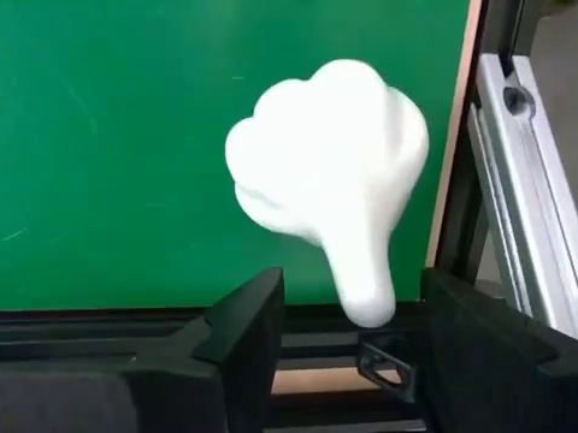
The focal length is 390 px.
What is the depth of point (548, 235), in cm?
12.0
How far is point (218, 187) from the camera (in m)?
0.151
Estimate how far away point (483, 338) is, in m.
0.073
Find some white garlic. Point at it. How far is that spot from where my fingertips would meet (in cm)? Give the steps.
Where the fingertips would meet: at (357, 288), depth ≈ 11.0 cm
White garlic: at (331, 158), depth ≈ 11.1 cm
Forward = object depth - fingertip depth = 11.1 - 11.0 = 0.1 cm
Right of the fingertips ≈ -0.7 cm
Down from the fingertips ≈ -3.7 cm
Distance = sqrt(forward^2 + right^2 + down^2) = sqrt(0.1^2 + (-0.7)^2 + (-3.7)^2) = 3.8 cm
